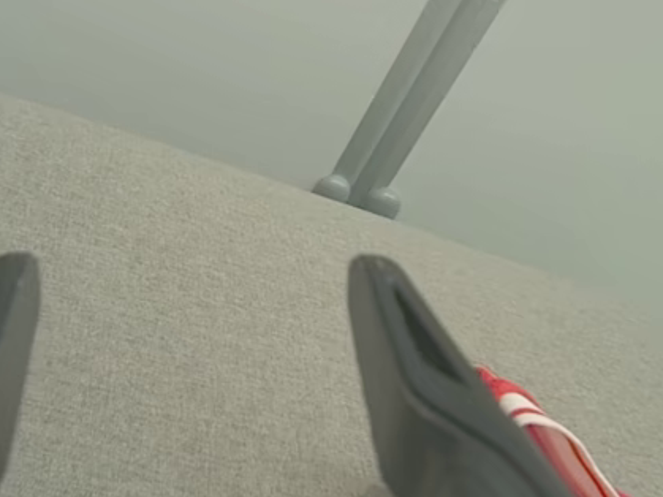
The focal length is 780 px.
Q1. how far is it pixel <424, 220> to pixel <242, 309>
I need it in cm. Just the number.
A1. 58.7

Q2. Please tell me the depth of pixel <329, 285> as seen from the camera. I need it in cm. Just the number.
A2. 40.6

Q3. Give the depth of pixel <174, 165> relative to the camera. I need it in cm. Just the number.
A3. 44.8

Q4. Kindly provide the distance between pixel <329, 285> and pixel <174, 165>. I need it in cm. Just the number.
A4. 12.0

